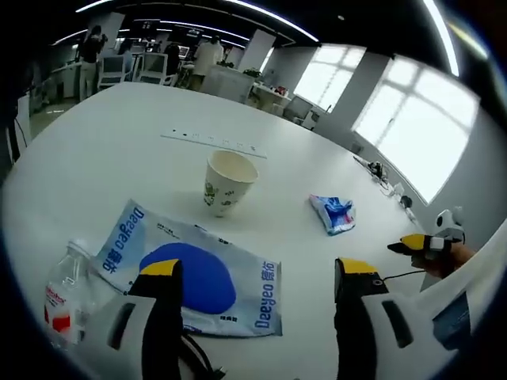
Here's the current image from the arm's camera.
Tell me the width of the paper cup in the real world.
2.4 inches
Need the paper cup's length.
3.5 inches
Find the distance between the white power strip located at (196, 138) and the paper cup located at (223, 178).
10.1 inches
